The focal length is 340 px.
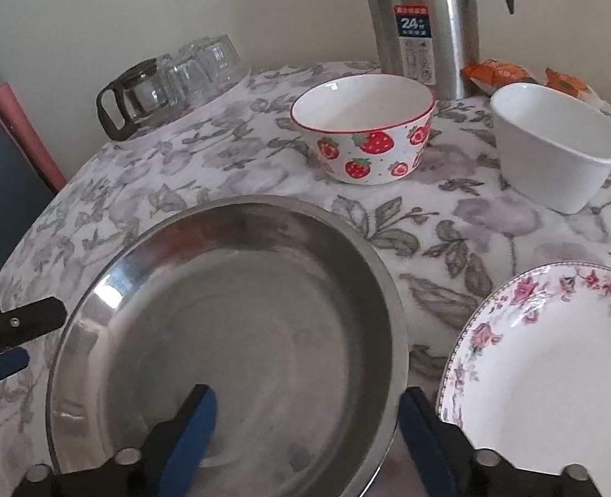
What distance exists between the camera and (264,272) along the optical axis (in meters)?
0.23

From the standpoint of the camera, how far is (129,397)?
0.19 meters

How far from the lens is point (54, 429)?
0.484 feet

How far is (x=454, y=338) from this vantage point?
0.16 metres

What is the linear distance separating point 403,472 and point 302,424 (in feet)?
0.19

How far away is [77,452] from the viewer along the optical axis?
0.15 m

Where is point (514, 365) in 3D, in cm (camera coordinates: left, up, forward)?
(-10.9, -5.6, 14.2)

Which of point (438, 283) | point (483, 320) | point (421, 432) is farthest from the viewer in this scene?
point (438, 283)

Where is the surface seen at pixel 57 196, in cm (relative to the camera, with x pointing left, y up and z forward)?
(44.3, 11.4, 48.2)

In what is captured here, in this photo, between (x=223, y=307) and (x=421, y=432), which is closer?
(x=421, y=432)

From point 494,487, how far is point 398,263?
0.529 feet

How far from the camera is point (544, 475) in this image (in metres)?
0.06

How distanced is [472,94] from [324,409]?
377 millimetres

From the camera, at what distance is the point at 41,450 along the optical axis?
0.17 meters

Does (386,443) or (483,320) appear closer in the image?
(386,443)

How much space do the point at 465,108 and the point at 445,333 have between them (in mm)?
274

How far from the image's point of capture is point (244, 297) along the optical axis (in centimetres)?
21.8

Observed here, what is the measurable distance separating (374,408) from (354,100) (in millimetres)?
263

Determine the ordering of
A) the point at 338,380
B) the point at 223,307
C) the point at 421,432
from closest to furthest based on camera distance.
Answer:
the point at 421,432 → the point at 338,380 → the point at 223,307

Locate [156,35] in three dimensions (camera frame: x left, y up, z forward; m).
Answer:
(0.319, 0.485, 0.581)

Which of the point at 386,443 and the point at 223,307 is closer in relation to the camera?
the point at 386,443

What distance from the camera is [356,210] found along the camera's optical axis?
0.25m

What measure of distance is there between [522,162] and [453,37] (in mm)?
188
